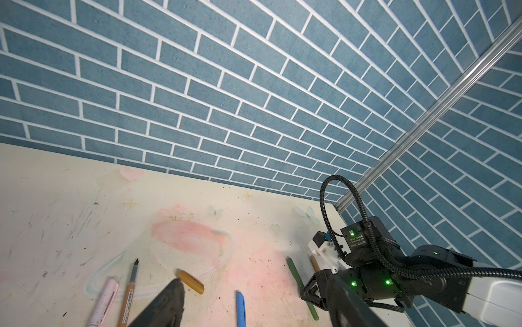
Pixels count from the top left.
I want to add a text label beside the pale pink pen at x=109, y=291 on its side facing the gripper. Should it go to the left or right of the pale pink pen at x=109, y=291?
right

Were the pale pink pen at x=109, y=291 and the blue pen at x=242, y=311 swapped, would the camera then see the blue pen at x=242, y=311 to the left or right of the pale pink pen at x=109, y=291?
left

